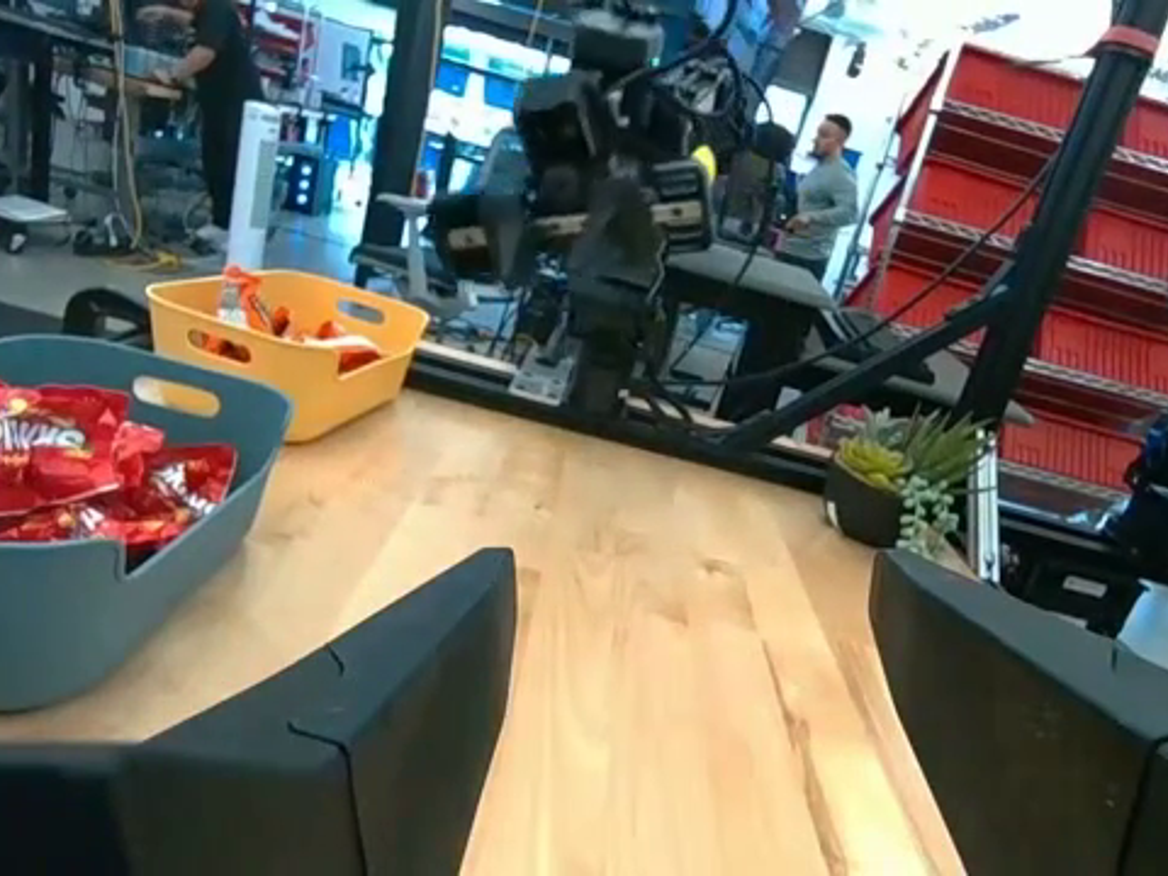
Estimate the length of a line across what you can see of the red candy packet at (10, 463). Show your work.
True size ≈ 5.6 cm
Edge pixels: (1, 514), (25, 388)
Apparent size = √((25 − 1)² + (514 − 388)²) = 128 px
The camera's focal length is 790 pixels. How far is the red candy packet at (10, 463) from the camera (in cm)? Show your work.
Depth = focal length × true size ÷ apparent size = 790 × 5.6 ÷ 128 = 34.6 cm
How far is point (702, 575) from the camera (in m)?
0.54
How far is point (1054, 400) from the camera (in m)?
2.79
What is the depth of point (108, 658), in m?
0.30
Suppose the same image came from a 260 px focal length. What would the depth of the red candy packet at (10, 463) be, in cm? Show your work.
Depth = focal length × true size ÷ apparent size = 260 × 5.6 ÷ 128 = 11.4 cm
